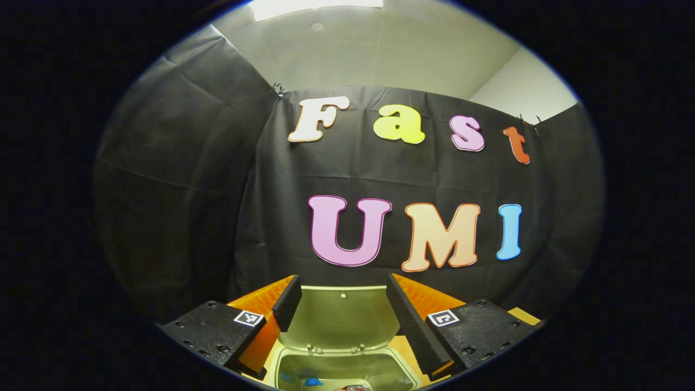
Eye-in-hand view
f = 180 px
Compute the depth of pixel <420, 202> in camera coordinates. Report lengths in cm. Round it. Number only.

58

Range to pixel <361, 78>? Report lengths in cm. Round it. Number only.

130

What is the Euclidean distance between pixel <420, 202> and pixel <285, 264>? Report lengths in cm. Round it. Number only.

59

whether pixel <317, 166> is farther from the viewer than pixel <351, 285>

yes

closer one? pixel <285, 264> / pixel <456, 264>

pixel <456, 264>

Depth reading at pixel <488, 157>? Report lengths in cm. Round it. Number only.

55

